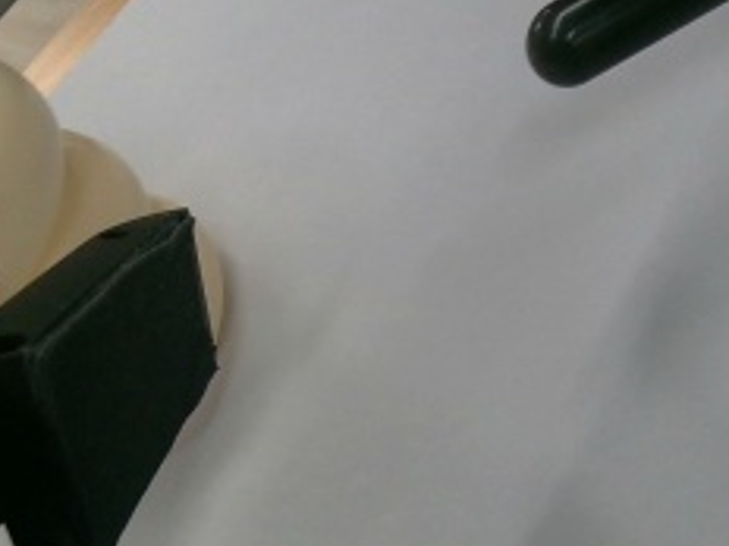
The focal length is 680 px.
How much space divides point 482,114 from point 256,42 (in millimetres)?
133

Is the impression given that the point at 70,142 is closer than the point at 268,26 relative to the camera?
Yes

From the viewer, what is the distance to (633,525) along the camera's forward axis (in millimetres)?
142

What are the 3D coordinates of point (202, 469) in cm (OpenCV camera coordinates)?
(-4.8, 5.9, 20.9)

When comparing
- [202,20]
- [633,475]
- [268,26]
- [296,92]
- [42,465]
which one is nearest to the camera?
[42,465]

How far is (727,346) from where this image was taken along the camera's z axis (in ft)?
0.497

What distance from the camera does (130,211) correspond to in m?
0.206

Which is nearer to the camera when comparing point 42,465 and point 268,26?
point 42,465

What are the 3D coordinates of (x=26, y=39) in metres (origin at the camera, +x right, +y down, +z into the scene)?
(-1.072, -0.748, 2.377)

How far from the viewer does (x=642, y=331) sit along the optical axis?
16.4 centimetres

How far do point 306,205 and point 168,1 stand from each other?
0.194 metres

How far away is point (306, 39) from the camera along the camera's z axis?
300 mm

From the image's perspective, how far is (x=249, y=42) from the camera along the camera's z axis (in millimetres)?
320

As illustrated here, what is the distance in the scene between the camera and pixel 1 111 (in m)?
0.179

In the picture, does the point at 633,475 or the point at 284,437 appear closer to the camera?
the point at 633,475

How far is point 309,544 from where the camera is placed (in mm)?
178

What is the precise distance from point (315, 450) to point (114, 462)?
119 mm

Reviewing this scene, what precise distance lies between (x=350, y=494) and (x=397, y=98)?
0.471ft

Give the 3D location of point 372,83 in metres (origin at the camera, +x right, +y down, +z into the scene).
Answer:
(0.004, -0.072, 0.265)

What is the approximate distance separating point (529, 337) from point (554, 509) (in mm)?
46

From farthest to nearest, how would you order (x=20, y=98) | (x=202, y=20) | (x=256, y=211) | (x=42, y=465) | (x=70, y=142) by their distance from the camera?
(x=202, y=20) > (x=256, y=211) > (x=70, y=142) > (x=20, y=98) > (x=42, y=465)

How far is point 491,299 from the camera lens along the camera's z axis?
7.49 inches

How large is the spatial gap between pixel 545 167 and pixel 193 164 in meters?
0.151
